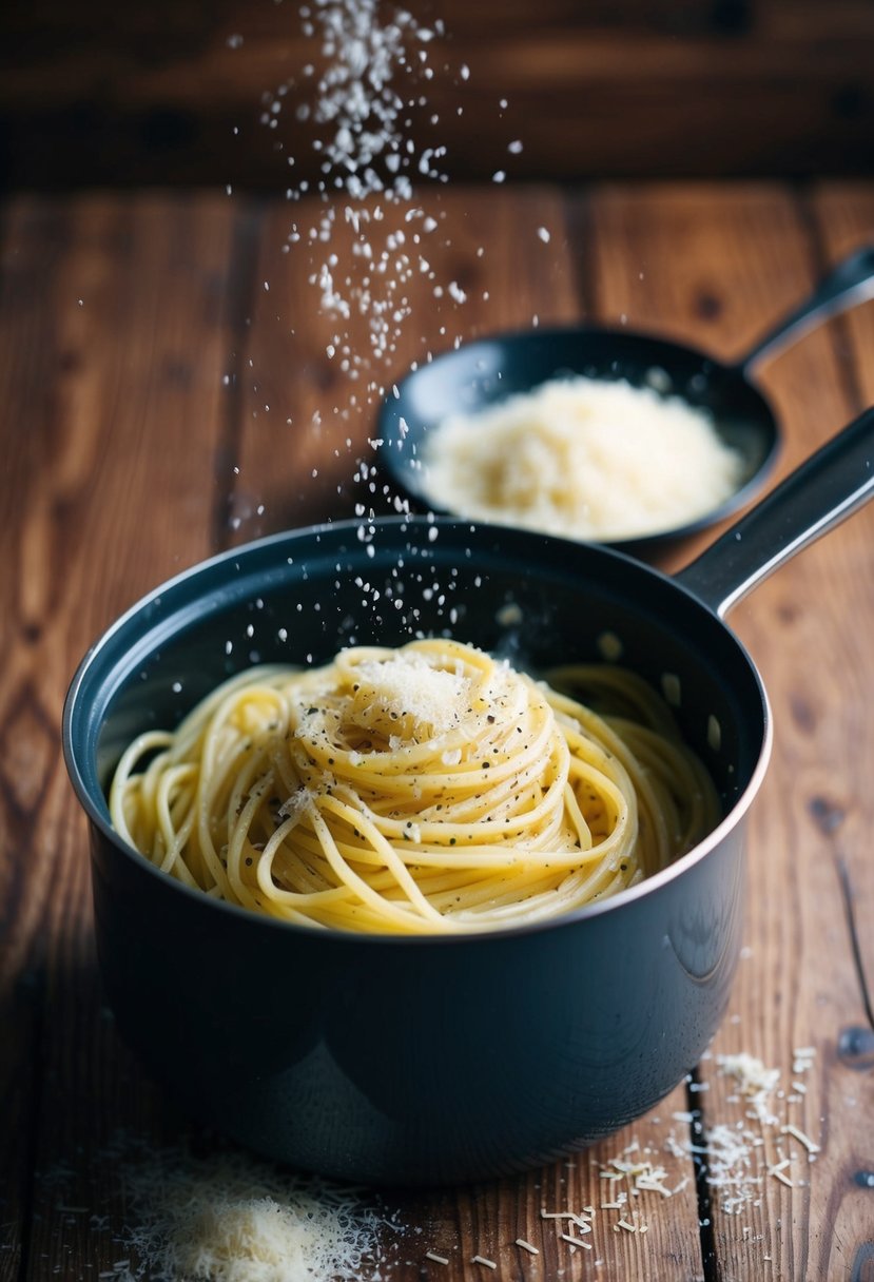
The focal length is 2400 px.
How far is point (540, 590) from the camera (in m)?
0.630
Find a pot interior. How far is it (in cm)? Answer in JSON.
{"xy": [399, 610], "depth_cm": 64.4}
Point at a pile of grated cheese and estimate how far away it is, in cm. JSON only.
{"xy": [581, 462], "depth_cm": 77.4}
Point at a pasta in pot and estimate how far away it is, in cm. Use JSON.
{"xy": [416, 794], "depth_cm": 57.5}
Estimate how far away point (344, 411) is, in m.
0.862
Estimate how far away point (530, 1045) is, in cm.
52.2
